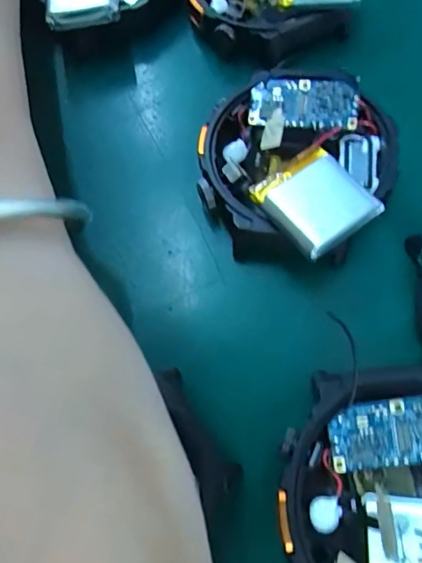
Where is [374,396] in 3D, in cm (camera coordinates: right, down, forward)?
(3.2, 2.3, 8.7)

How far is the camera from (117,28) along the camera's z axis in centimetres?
13.0

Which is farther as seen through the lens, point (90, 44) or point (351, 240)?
point (90, 44)

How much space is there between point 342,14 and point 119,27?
0.213 feet

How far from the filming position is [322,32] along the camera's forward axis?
0.423ft

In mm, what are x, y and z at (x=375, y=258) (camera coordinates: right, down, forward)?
(41, -6, 110)

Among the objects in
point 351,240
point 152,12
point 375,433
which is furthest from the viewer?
point 152,12

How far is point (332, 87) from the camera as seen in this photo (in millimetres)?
112

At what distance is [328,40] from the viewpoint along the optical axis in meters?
0.133

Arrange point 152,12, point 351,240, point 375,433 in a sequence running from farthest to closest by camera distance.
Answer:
point 152,12 → point 351,240 → point 375,433

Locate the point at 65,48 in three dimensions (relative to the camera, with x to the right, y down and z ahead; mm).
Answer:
(-45, -72, 136)

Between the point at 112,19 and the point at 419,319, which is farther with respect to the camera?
the point at 112,19

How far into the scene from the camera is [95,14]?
0.406 ft

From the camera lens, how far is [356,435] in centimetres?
8.6

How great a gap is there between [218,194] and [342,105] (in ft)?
0.129

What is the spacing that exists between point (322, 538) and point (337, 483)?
0.034ft

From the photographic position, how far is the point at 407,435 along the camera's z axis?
0.086 m

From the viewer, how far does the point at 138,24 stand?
0.130 m

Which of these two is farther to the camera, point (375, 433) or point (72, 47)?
point (72, 47)

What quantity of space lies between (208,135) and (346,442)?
79mm

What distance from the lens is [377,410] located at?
3.39 inches

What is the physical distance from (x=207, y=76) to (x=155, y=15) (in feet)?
0.081

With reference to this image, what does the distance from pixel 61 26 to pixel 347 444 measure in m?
0.132
